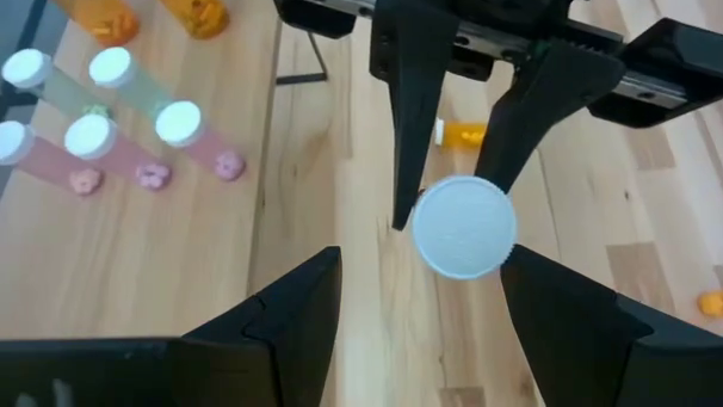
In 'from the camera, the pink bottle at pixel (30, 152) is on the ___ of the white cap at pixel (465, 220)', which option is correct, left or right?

left

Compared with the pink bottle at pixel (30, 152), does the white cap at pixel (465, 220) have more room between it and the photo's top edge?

yes

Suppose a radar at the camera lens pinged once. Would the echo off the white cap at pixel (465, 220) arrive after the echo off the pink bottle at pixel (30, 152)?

no

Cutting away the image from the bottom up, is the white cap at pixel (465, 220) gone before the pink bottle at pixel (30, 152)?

yes

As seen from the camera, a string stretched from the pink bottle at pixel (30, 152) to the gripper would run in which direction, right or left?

right

